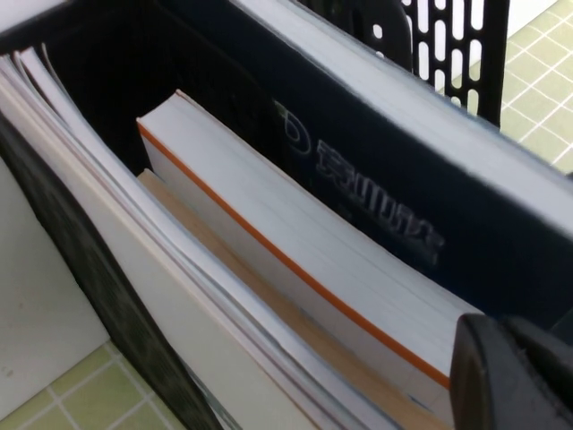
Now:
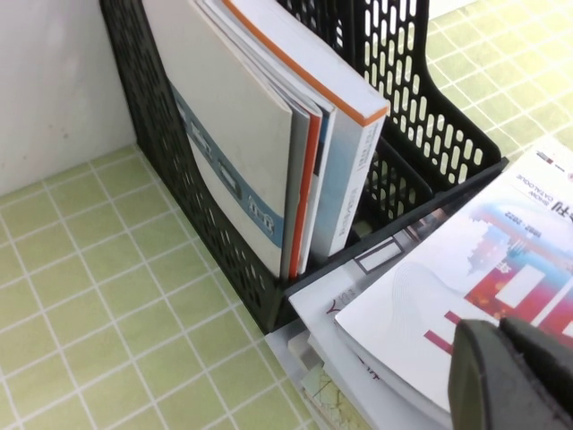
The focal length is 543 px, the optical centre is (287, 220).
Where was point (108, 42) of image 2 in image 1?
[55, 250]
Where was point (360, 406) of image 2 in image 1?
out of view
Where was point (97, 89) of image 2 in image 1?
[47, 307]
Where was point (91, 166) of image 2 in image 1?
[53, 393]
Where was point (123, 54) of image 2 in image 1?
[80, 272]
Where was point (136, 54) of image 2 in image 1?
[106, 289]
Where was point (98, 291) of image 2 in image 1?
out of view
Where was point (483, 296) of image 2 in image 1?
out of view
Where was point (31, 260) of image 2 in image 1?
out of view
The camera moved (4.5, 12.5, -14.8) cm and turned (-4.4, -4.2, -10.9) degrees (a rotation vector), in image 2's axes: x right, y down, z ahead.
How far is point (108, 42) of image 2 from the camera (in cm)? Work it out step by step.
Same point in image 1: (55, 250)
Lens distortion: small
Without the rotation = (55, 250) rotated by (4.4, 4.2, 10.9) degrees = (103, 169)
Shift in y = 169 - 42 = 127 px
Pixels from centre = 169 - 220 = -51 px
Depth = (focal length * move down - pixels from centre * move ahead) / shift = (543 * 12.5 - (-51) * (-14.8)) / 127 = (6787.5 - 754.8) / 127 = 6032.7 / 127 = 47.5 cm
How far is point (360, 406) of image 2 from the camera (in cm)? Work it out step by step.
Same point in image 1: out of view, so can't triangulate
Estimated depth ≈ 37.8 cm
